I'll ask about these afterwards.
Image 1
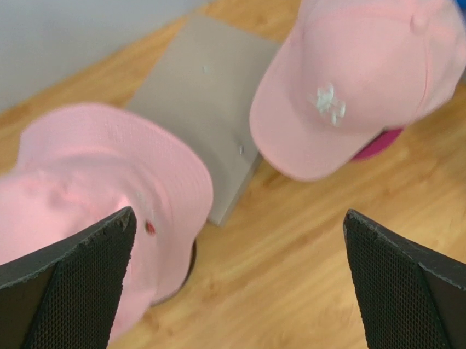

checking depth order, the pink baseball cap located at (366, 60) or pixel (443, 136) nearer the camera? the pink baseball cap located at (366, 60)
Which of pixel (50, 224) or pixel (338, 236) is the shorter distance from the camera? pixel (50, 224)
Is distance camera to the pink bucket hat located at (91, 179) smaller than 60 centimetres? yes
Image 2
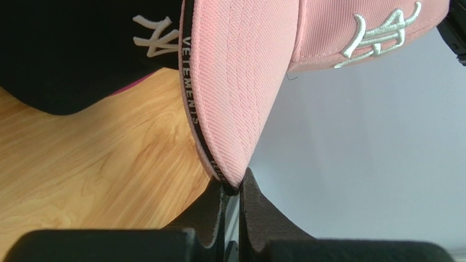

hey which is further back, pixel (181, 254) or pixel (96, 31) pixel (96, 31)
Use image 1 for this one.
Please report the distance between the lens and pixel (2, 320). 6.7 centimetres
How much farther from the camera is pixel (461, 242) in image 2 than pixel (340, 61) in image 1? 31.7 centimetres
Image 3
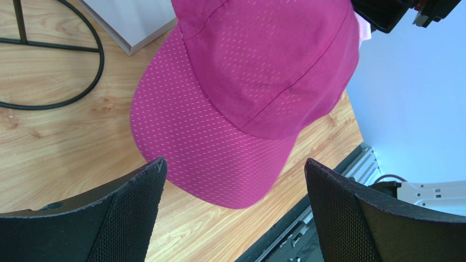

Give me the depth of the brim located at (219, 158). 21.1 centimetres
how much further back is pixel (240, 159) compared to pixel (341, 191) 11.7 centimetres
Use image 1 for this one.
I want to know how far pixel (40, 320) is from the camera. 7.9 centimetres
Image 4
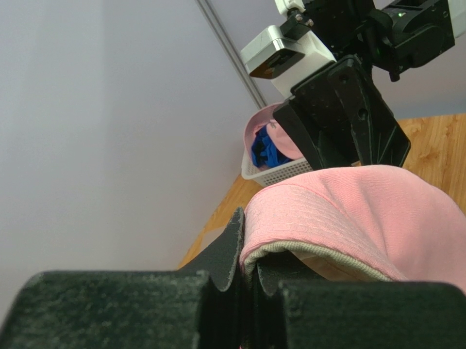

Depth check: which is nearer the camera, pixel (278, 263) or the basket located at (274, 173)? pixel (278, 263)
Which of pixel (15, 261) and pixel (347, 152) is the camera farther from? pixel (15, 261)
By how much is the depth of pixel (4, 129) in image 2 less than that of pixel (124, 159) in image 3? 9.2 centimetres
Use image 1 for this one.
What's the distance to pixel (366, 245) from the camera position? 12.0 centimetres
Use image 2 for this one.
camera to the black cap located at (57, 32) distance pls 17.7 centimetres
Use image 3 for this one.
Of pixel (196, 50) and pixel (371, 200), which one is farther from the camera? pixel (196, 50)
